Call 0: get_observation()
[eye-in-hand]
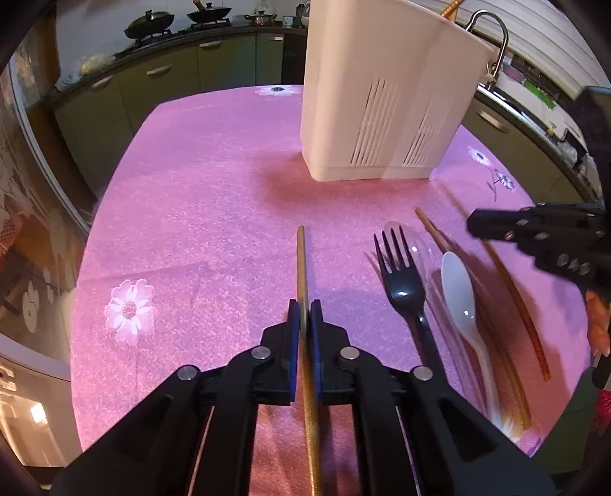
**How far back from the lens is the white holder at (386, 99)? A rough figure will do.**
13 centimeters.

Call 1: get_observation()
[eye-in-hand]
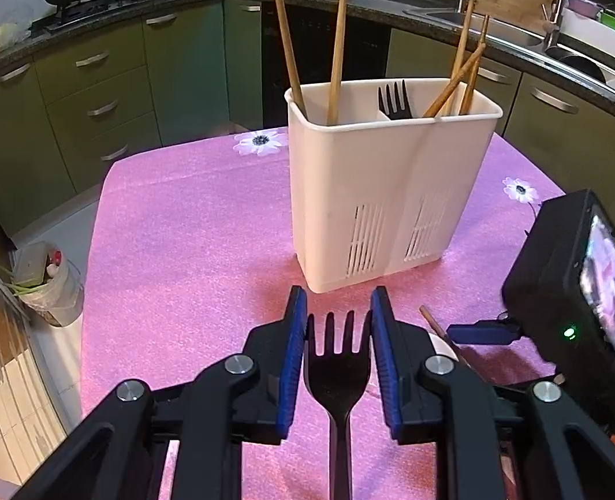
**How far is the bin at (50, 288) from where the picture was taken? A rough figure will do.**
92 centimeters.

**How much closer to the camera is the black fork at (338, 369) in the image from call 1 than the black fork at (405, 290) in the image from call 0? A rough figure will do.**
2 centimeters.

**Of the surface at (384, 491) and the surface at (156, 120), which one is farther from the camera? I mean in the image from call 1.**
The surface at (156, 120).

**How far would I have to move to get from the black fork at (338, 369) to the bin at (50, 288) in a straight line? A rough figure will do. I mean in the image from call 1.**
117 centimeters.

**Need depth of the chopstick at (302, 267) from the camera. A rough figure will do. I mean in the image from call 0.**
14 centimeters.

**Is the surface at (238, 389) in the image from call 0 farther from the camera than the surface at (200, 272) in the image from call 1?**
No.

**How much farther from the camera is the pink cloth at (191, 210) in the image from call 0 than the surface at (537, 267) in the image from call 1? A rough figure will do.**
5 centimeters.

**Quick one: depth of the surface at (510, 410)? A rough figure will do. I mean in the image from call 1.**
7 centimeters.

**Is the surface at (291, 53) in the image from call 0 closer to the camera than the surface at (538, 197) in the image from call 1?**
No.

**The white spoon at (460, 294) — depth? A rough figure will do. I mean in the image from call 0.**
13 centimeters.

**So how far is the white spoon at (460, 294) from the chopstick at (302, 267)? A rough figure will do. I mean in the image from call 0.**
11 centimeters.

